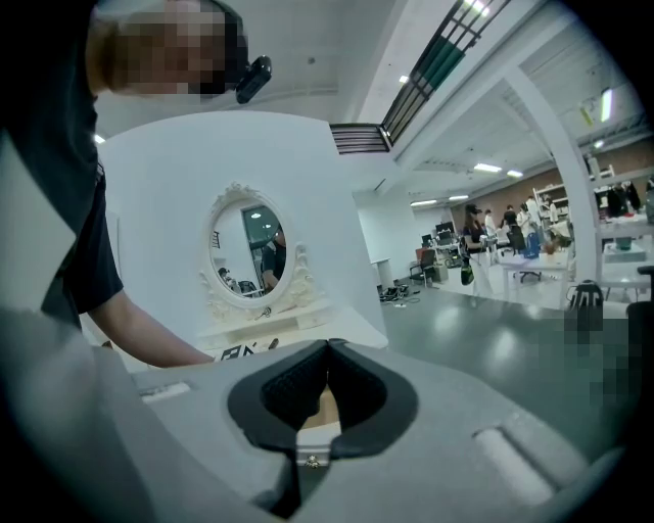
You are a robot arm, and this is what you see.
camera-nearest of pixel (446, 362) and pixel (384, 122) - Pixel (446, 362)
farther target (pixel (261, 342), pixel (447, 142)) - Pixel (447, 142)
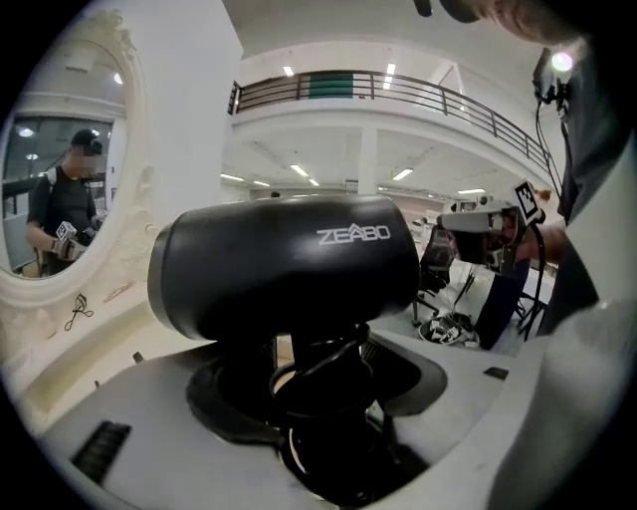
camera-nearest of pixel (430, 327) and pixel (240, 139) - Pixel (430, 327)
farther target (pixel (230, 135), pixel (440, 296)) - Pixel (230, 135)
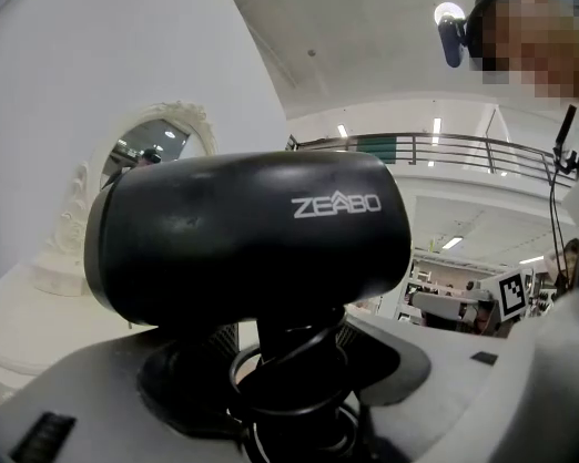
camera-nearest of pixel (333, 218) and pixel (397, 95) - Pixel (333, 218)
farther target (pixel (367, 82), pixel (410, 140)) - Pixel (367, 82)
